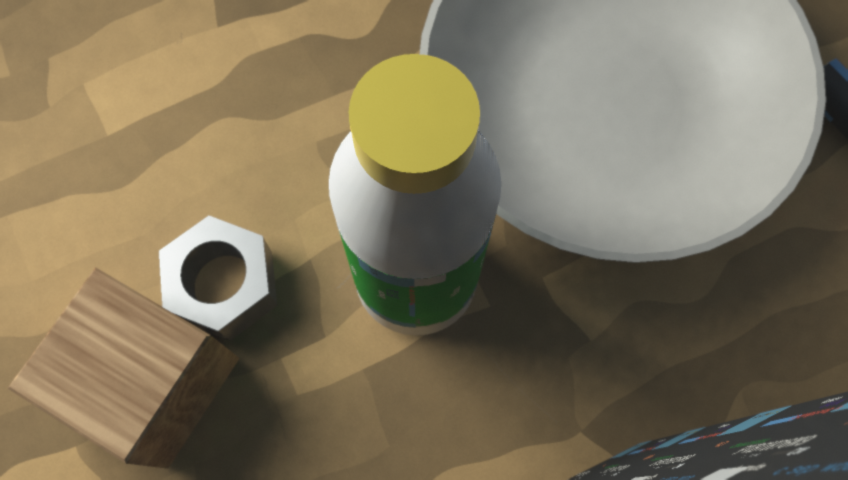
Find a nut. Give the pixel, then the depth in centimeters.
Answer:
(208, 248), 31.0 centimeters

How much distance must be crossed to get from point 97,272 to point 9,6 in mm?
159

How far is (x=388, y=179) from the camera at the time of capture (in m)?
0.188

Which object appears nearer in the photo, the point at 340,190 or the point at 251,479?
the point at 340,190

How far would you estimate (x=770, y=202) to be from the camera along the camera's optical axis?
0.293m

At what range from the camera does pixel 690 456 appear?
0.175m

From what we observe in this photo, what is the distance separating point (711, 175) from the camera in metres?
0.323

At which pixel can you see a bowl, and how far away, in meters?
[638, 115], 0.338 meters

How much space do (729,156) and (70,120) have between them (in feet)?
0.889

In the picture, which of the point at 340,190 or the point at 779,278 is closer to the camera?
the point at 340,190

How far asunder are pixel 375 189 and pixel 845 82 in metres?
0.227

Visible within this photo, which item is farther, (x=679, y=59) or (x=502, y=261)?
(x=679, y=59)

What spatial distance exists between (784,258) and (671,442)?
126mm

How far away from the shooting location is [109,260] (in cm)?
32.2

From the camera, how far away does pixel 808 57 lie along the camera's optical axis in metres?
0.313

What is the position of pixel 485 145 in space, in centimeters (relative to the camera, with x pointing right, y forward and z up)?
(1.7, 21.9, 2.6)

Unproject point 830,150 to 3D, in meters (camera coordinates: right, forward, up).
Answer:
(0.169, 0.338, 0.037)

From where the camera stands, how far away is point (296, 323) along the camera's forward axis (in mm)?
315

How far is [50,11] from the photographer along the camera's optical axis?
356 mm
